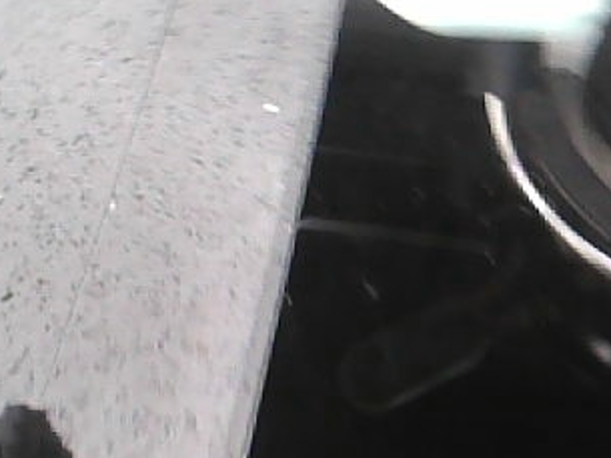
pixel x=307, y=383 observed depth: 11.5 inches
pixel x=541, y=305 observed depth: 12.0 inches
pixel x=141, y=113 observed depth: 13.8 inches
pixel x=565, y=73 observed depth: 12.9 inches
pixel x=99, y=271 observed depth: 12.4 inches
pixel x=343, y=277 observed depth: 12.2 inches
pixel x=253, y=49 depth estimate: 14.5 inches
